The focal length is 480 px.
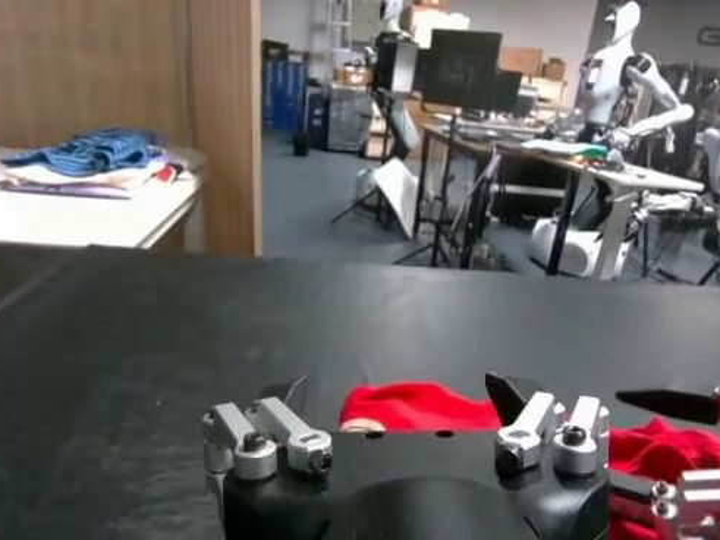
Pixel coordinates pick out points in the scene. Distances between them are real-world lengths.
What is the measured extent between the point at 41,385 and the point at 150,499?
0.493 ft

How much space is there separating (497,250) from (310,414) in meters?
3.091

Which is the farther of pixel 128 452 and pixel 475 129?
pixel 475 129

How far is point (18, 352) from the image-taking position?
1.302 feet

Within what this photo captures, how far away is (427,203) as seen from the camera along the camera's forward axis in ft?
11.642

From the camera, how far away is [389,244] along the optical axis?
319.1cm

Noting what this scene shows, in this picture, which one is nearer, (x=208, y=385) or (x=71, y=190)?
(x=208, y=385)

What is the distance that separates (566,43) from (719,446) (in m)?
7.374

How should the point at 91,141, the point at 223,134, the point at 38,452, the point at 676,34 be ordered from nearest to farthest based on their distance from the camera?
the point at 38,452 < the point at 91,141 < the point at 223,134 < the point at 676,34

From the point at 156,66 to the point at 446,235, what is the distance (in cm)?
189.9

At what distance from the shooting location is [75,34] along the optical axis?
119.8 cm

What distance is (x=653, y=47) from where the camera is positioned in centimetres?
634.4

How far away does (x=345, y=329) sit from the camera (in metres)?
0.479

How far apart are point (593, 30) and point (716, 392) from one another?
24.708 feet

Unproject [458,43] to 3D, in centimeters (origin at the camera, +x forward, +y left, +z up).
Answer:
(209.2, -43.3, 99.4)

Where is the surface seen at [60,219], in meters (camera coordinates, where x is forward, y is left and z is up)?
(0.713, 0.433, 0.073)

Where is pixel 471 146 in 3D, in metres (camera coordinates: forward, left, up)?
(2.229, -0.523, 0.579)

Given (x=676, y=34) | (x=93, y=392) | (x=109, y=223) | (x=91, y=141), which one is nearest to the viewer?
(x=93, y=392)

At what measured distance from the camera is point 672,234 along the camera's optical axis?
350.3 centimetres

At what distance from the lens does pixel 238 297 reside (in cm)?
52.1

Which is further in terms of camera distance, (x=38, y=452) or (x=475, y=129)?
(x=475, y=129)

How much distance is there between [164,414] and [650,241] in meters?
3.855

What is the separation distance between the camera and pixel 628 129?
2.473 metres
